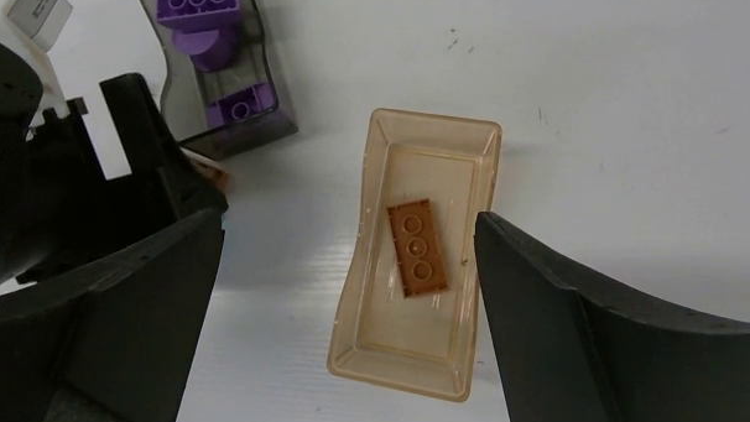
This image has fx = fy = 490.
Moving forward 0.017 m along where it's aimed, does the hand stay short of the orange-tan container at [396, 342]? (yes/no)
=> Yes
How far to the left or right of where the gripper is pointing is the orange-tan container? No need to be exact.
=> Right: 0.03 m
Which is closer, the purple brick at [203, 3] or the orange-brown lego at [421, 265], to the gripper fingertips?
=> The orange-brown lego
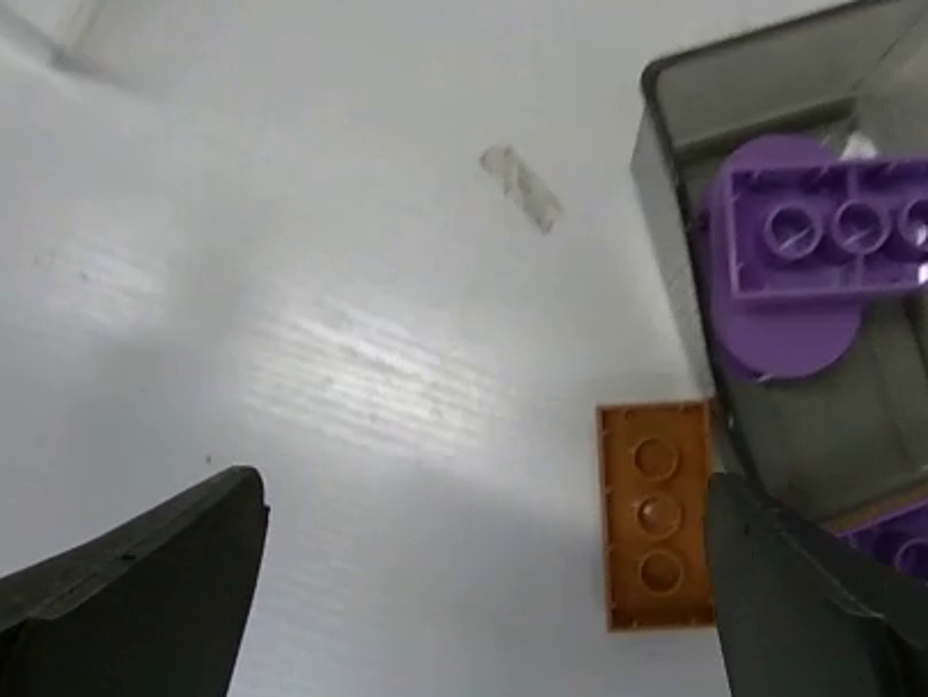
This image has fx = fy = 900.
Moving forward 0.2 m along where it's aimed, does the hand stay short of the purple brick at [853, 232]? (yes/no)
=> No
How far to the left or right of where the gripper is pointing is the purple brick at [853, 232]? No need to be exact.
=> Right: 0.08 m
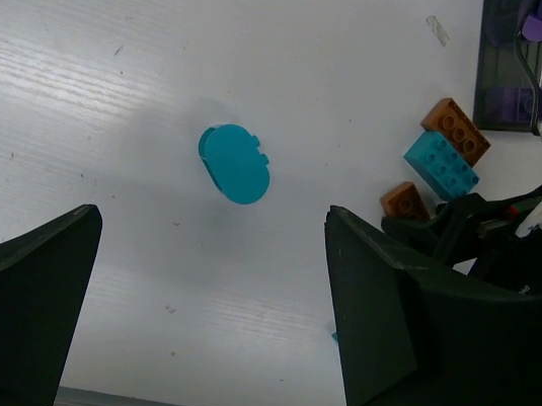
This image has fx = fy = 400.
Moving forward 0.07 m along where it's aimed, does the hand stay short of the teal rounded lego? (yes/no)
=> Yes
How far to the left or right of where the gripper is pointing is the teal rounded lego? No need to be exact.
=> Right: 0.02 m
